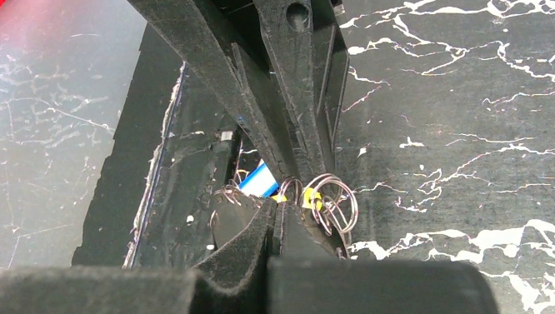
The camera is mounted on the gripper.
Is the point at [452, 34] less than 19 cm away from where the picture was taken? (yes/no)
No.

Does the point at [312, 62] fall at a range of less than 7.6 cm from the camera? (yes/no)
No.

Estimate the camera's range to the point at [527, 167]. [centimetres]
Approx. 22.4 cm.

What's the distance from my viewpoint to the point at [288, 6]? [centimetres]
Approx. 12.6 cm.

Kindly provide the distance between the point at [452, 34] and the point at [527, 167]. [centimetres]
Approx. 12.5 cm.

